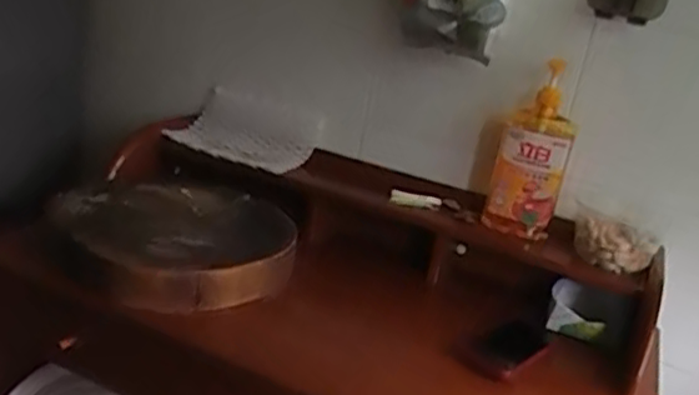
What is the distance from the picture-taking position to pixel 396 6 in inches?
45.08

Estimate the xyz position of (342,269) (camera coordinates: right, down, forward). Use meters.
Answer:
(-0.011, 0.115, 1.161)

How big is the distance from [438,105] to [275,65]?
1.247ft

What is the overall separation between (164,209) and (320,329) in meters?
0.302

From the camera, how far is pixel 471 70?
3.540 ft

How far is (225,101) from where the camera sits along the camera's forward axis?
139.2 centimetres

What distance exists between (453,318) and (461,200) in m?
0.192

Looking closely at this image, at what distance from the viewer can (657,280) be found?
1.032m

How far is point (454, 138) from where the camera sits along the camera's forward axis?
1161 mm

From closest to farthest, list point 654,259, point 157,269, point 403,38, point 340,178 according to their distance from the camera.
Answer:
point 157,269, point 654,259, point 403,38, point 340,178

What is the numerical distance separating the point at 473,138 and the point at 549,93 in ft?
0.490

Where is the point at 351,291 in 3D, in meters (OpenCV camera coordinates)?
(0.003, 0.149, 1.148)

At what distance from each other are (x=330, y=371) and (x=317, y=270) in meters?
0.160

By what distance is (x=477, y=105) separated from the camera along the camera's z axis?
1097mm

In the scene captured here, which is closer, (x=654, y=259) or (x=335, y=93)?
(x=654, y=259)

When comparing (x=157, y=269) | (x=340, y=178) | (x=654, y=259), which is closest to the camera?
(x=157, y=269)

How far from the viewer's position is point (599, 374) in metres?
0.977

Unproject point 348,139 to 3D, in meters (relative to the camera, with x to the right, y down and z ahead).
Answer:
(-0.001, -0.103, 1.287)

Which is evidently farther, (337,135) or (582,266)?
(337,135)

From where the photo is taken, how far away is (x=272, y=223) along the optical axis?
1.144 meters

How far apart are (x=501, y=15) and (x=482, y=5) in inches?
1.19

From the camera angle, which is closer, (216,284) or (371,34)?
(216,284)

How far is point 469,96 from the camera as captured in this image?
110.2 centimetres
